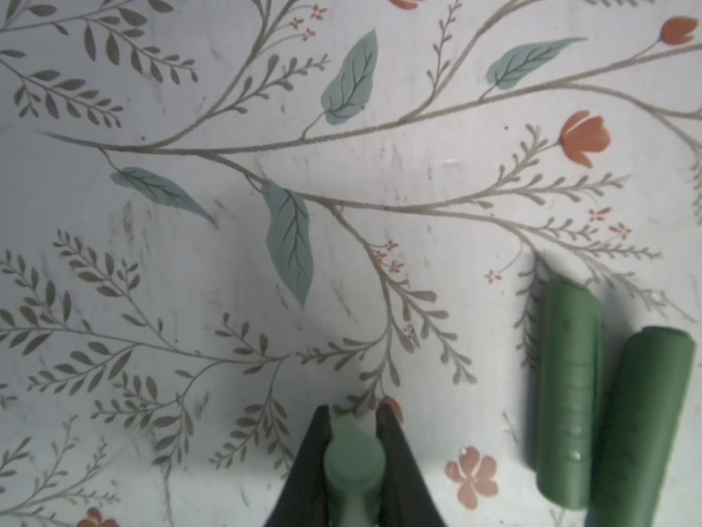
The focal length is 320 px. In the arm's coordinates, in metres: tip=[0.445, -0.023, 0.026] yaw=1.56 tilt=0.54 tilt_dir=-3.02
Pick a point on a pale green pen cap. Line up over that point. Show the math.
Pale green pen cap: pixel (353, 457)
Going straight down, the gripper lands at: (351, 421)
Error right in the image ~ 0.002 m
Error up in the image ~ 0.002 m
Image right, in the arm's axes = (cos(yaw), sin(yaw)) = (cos(1.56), sin(1.56)) = (0.011, 1.000)
Image up, in the arm's axes = (-sin(yaw), cos(yaw)) = (-1.000, 0.011)
Move = error right * image right + error up * image up = 0.002 * (0.011, 1.000) + 0.002 * (-1.000, 0.011) = (-0.002, 0.002) m
New position = tip + move = (0.445, -0.023) + (-0.002, 0.002) = (0.443, -0.021) m
Distance to move = sqrt((-0.002)**2 + 0.002**2) = 0.003 m
Already lined up (within 0.02 m)? 0.003 < 0.02, so yes
